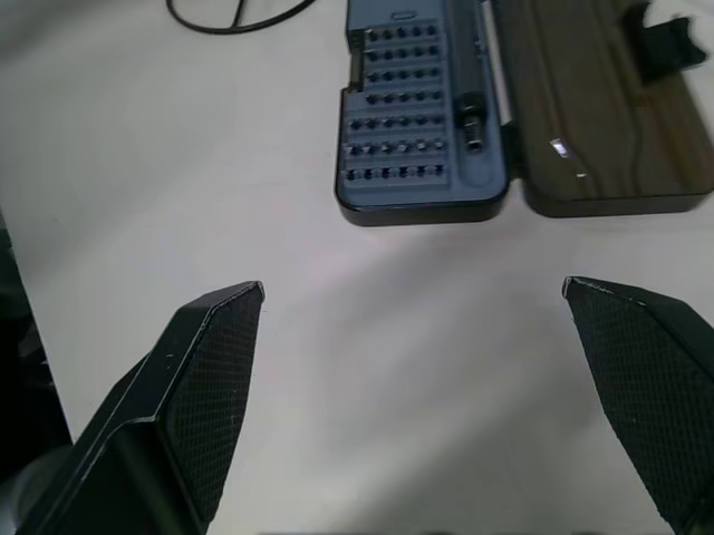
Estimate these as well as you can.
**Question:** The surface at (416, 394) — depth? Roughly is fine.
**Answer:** 17 cm

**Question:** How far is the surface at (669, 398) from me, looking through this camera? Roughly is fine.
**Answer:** 7 cm

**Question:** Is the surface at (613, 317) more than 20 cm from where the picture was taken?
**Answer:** no

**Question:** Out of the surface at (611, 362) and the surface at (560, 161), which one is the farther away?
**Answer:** the surface at (560, 161)

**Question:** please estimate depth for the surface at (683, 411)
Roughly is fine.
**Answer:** 7 cm

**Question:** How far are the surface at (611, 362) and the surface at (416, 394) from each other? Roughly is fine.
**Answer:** 9 cm

